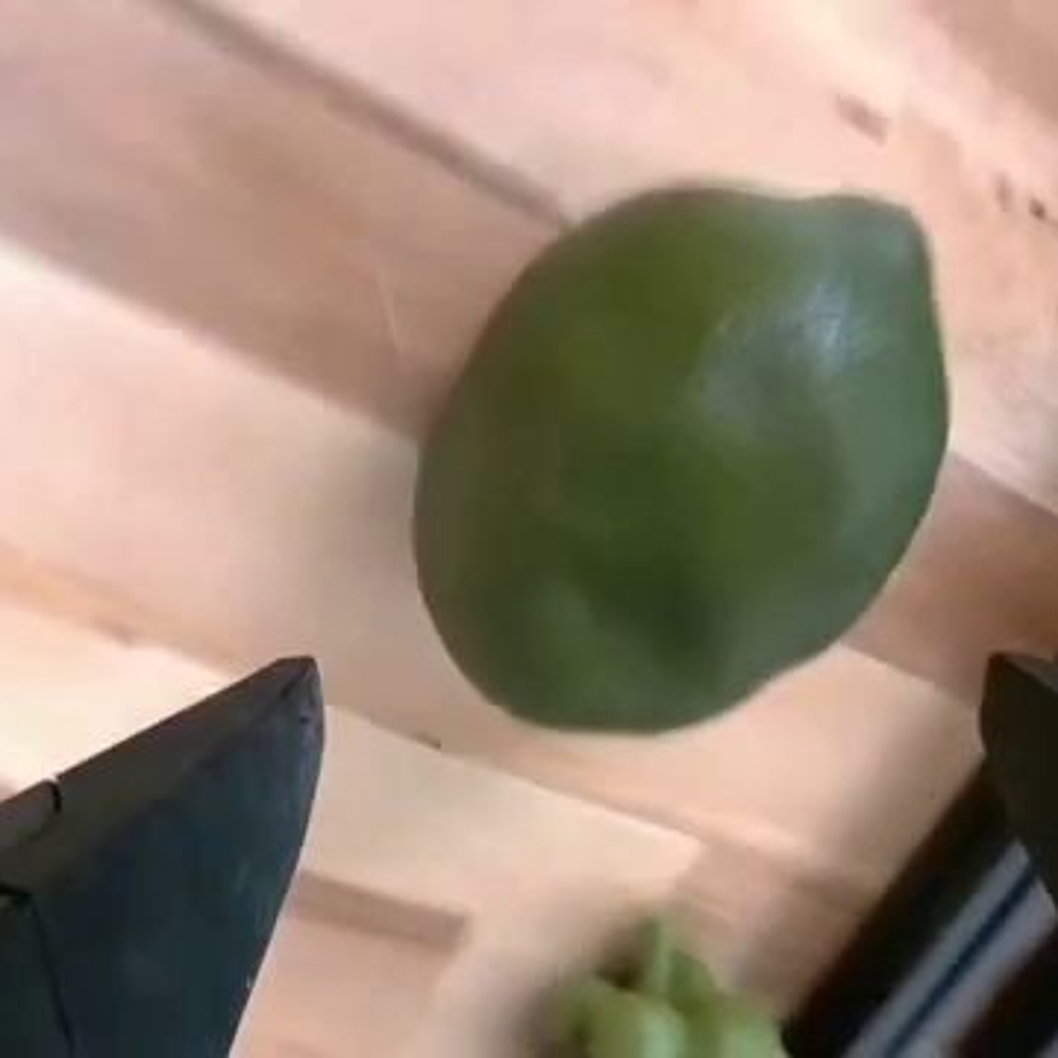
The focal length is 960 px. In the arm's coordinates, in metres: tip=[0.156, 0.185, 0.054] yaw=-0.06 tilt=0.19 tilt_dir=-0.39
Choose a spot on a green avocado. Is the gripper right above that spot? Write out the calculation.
Green avocado: pixel (677, 454)
Where the gripper would land: (609, 565)
Offset right in the picture ≈ 0.009 m
Offset up in the picture ≈ 0.017 m
Picture right, in the arm's axes = (cos(yaw), sin(yaw)) = (cos(-0.06), sin(-0.06)) = (0.998, -0.060)
Picture up, in the arm's axes = (-sin(yaw), cos(yaw)) = (0.060, 0.998)
Move = offset right * picture right + offset up * picture up = 0.009 * (0.998, -0.060) + 0.017 * (0.060, 0.998) = (0.010, 0.016) m
Goal = tip + move = (0.156, 0.185) + (0.010, 0.016) = (0.166, 0.201) m
Length of the move = sqrt(0.010^2 + 0.016^2) = 0.019 m
Lined up (within 0.02 m)? 0.019 < 0.02, so yes
